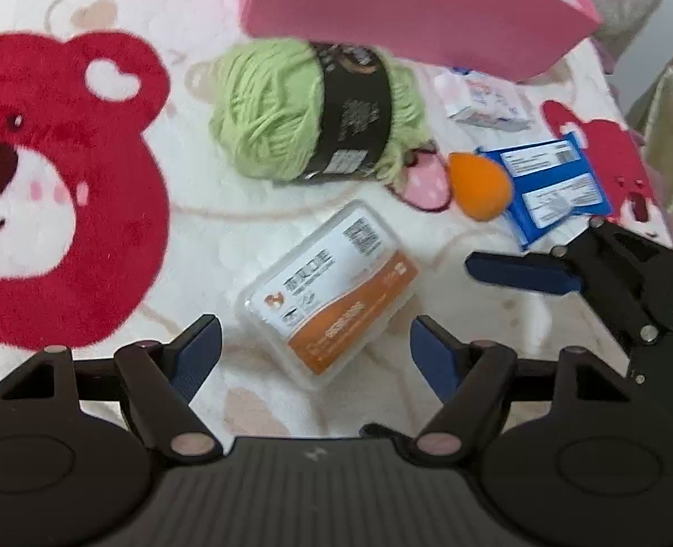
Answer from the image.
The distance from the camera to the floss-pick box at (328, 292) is 0.202m.
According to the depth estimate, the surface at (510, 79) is 0.340m from the camera.
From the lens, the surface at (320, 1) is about 0.230m away.
